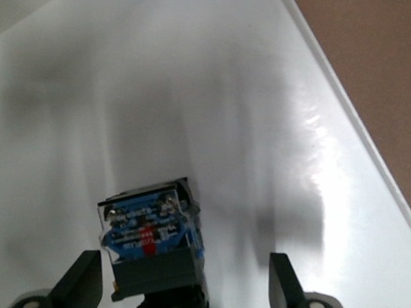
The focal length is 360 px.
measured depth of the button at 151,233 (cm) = 14.4
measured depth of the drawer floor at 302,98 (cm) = 20.7
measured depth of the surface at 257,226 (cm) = 20.3
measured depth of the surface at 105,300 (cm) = 19.8
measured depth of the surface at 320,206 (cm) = 20.9
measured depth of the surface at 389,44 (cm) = 22.0
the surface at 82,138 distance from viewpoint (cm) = 19.7
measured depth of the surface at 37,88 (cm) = 19.4
